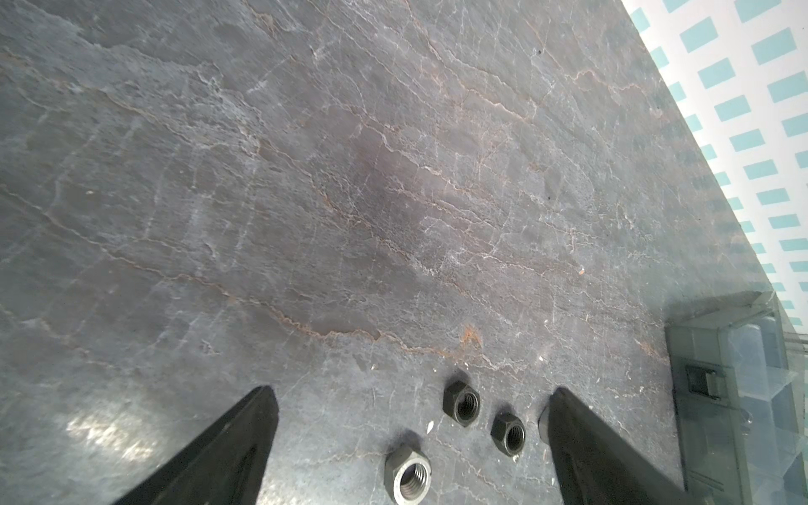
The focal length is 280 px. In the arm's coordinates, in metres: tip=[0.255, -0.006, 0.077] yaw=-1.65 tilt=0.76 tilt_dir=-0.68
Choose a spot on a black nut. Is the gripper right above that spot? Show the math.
Black nut: pixel (461, 398)
Going straight down, the gripper lands at: (345, 359)
Gap right in the image ≈ 0.077 m
Gap up in the image ≈ -0.032 m
Image right, in the arm's axes = (cos(yaw), sin(yaw)) = (cos(-1.65), sin(-1.65)) = (-0.079, -0.997)
Image up, in the arm's axes = (-sin(yaw), cos(yaw)) = (0.997, -0.079)
Move = gap right × image right + gap up × image up = 0.077 × (-0.079, -0.997) + (-0.032) × (0.997, -0.079) = (-0.038, -0.074) m
Goal = tip + move = (0.255, -0.006) + (-0.038, -0.074) = (0.217, -0.080) m
Distance to move = √((-0.038)² + (-0.074)²) = 0.083 m
Lined up (within 0.02 m)? 0.083 ≥ 0.02, so no
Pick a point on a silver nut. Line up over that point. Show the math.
Silver nut: pixel (408, 469)
Going straight down, the gripper lands at: (345, 359)
Gap right in the image ≈ 0.038 m
Gap up in the image ≈ -0.062 m
Image right, in the arm's axes = (cos(yaw), sin(yaw)) = (cos(-1.65), sin(-1.65)) = (-0.079, -0.997)
Image up, in the arm's axes = (-sin(yaw), cos(yaw)) = (0.997, -0.079)
Move = gap right × image right + gap up × image up = 0.038 × (-0.079, -0.997) + (-0.062) × (0.997, -0.079) = (-0.065, -0.033) m
Goal = tip + move = (0.255, -0.006) + (-0.065, -0.033) = (0.190, -0.039) m
Distance to move = √((-0.065)² + (-0.033)²) = 0.073 m
Lined up before moving (within 0.02 m)? 0.073 ≥ 0.02, so no
